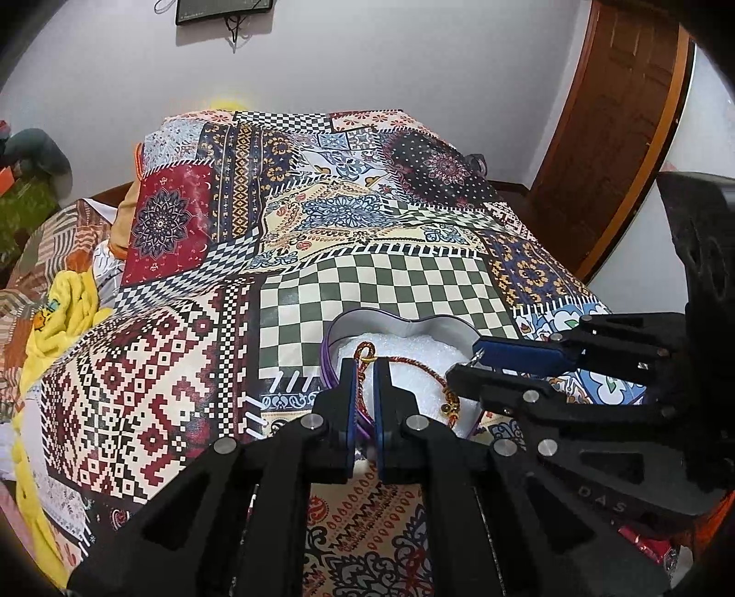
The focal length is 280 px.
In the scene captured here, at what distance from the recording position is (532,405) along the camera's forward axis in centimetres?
9.0

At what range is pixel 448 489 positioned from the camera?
5.1 centimetres

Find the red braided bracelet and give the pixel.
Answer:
[450,397]

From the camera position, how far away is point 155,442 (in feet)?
0.378

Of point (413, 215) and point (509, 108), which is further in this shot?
point (509, 108)

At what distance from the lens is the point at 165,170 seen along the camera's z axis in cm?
34.7

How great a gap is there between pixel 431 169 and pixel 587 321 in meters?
0.522

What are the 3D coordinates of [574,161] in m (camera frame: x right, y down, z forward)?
(1.368, -0.894, 1.340)

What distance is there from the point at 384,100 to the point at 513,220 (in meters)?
1.044

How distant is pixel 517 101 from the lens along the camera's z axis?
1272mm

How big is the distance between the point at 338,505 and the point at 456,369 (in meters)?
0.093

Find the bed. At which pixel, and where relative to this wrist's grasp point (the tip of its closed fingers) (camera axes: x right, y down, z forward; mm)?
[367,285], offset (0, -43, 77)

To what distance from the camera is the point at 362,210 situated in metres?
0.350

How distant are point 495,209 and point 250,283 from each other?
0.515m

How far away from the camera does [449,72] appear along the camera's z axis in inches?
42.28

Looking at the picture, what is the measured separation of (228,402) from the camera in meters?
0.145

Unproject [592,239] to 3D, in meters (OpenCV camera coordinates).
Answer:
(1.413, -0.354, 1.340)

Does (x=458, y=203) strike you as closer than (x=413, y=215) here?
No

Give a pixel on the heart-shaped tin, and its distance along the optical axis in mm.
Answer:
(391, 321), 165 mm

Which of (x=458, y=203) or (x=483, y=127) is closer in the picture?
(x=458, y=203)
